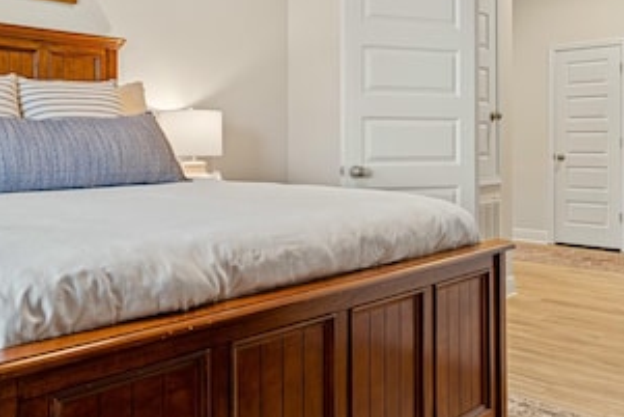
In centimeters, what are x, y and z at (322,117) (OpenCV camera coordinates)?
(5, -62, 434)

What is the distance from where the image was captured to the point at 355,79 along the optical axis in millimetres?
3466

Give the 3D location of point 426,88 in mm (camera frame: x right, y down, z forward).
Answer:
(604, -667, 3636)

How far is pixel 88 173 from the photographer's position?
215cm

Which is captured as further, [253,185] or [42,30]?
[42,30]

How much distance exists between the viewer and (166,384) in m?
1.11

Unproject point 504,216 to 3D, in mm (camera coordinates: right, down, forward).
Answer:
(1758, 49, 6485)

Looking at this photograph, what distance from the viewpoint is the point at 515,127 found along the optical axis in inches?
293

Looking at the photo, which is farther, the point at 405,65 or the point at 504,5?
the point at 504,5

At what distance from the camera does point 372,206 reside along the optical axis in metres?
1.77

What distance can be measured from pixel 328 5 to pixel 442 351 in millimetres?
2973

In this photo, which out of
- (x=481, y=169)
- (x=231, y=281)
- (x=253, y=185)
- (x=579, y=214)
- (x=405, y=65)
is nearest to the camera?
(x=231, y=281)

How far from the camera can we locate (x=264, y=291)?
4.39ft

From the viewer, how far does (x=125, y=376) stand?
3.39ft

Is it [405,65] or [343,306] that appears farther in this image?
[405,65]

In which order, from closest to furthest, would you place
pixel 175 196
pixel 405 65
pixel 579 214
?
1. pixel 175 196
2. pixel 405 65
3. pixel 579 214

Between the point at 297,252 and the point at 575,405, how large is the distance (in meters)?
1.90

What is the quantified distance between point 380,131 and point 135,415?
8.78 ft

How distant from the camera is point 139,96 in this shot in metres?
3.04

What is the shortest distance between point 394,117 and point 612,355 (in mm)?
1551

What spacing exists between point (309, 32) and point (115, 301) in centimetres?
358

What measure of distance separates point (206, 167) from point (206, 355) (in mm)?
2641

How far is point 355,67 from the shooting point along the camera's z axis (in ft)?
11.3
